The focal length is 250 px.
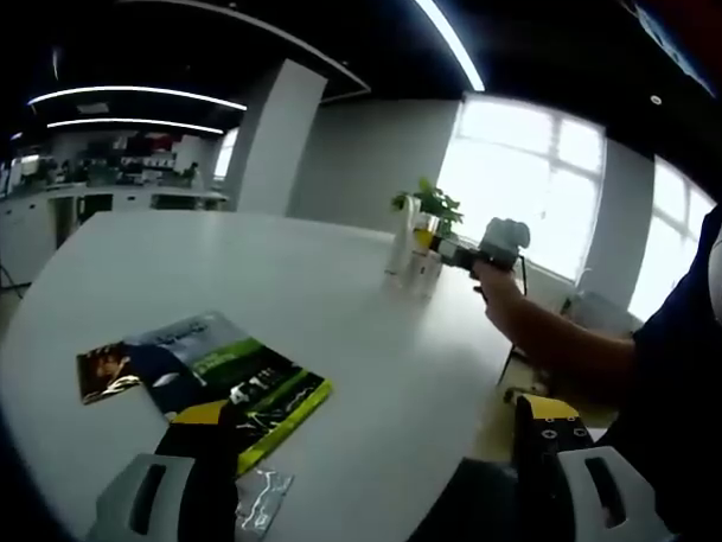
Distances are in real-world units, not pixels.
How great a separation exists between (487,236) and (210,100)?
17.086ft

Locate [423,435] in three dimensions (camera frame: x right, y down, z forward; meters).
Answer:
(0.046, 0.121, 0.153)

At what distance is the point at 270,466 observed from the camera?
0.102 metres

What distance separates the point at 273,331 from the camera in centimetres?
24.4

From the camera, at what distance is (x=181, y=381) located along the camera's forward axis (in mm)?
135

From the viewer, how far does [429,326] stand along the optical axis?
14.25 inches

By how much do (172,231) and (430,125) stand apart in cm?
292.3

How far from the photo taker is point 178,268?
31.4 centimetres

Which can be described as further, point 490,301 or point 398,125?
point 398,125

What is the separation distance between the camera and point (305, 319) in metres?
0.289

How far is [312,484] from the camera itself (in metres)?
0.099

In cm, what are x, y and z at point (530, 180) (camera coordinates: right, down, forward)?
(166.3, -93.3, 197.9)

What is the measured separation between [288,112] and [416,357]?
3.248 meters

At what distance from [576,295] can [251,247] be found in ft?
8.301

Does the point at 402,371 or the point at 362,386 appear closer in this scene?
the point at 362,386

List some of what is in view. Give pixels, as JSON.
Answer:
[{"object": "potted plant", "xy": [429, 209]}]

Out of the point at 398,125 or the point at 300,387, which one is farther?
the point at 398,125

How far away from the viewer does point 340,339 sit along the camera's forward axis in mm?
265
